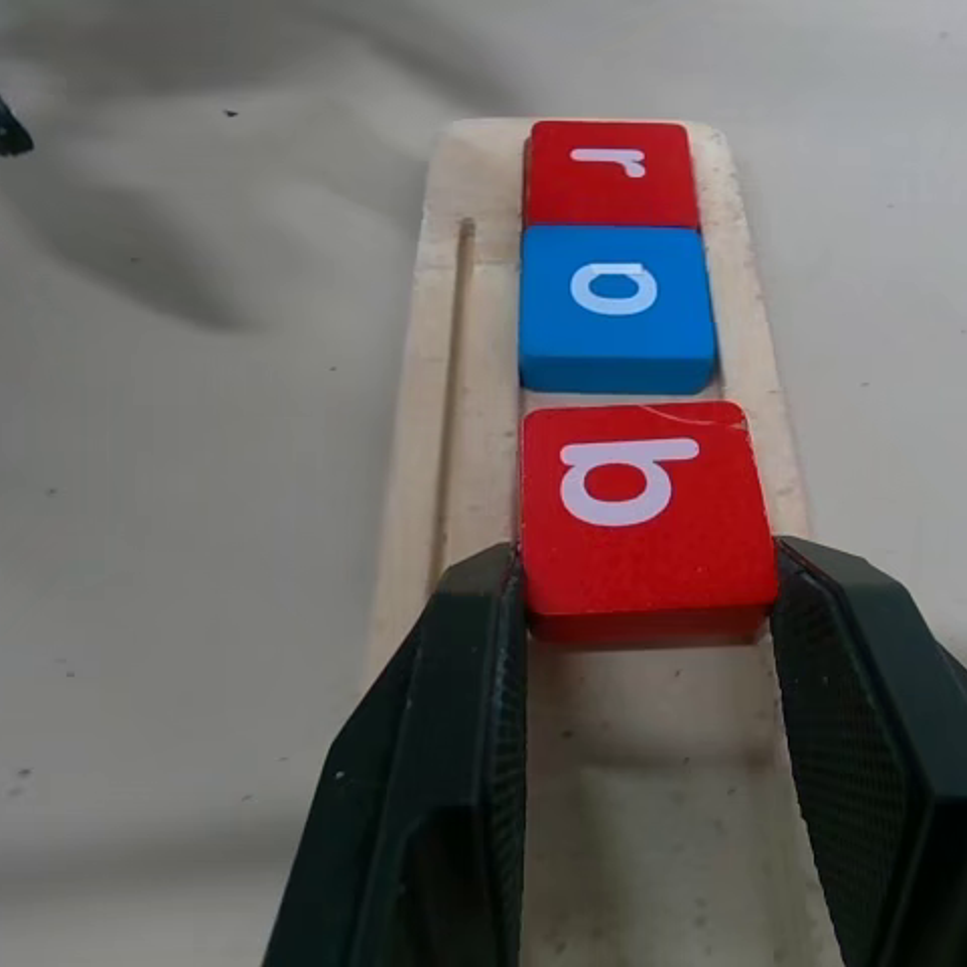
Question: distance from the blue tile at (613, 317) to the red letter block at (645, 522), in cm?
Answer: ~4.6 cm

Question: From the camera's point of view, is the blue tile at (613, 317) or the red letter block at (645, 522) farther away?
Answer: the blue tile

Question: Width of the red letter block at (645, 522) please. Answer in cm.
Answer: ~3.0 cm

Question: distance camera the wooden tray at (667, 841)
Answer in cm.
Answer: ~9.5 cm

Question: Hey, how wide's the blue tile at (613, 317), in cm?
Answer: ~3.1 cm

